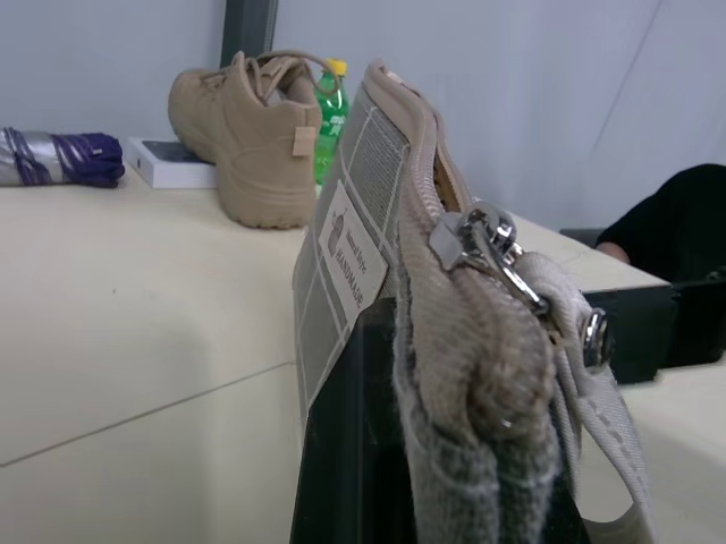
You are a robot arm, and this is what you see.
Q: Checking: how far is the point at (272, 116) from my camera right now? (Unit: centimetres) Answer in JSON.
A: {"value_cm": 38.8}
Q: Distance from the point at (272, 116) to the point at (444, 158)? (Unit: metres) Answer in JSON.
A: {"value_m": 0.329}
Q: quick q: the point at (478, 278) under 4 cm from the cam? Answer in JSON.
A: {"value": false}
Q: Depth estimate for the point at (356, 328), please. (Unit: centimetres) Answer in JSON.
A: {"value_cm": 7.5}
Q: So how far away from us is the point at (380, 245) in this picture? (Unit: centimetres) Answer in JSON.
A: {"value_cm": 11.2}
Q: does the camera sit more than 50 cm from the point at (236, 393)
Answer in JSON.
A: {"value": false}
